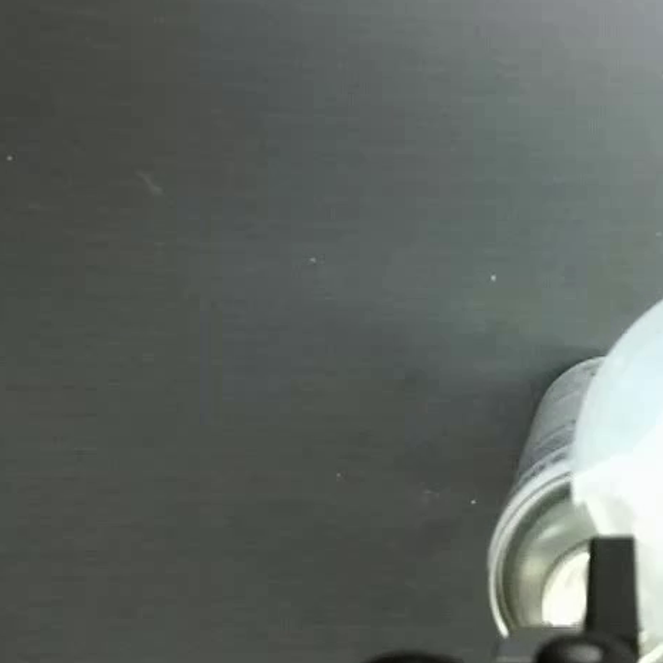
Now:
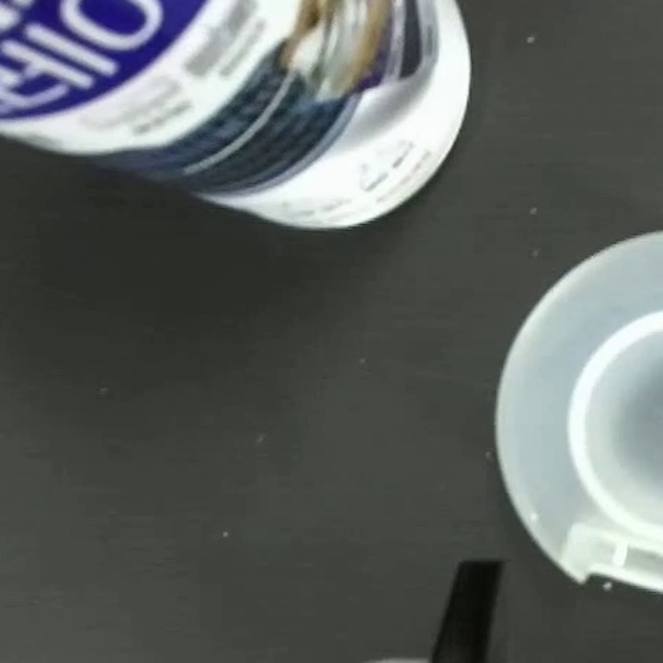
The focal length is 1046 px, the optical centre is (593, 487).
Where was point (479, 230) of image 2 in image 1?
out of view
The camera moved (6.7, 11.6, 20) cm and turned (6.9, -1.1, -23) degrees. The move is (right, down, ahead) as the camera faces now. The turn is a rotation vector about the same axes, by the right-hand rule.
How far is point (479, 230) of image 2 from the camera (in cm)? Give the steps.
Match in image 1: out of view, so can't triangulate
Depth by eye ≈ 21.5 cm
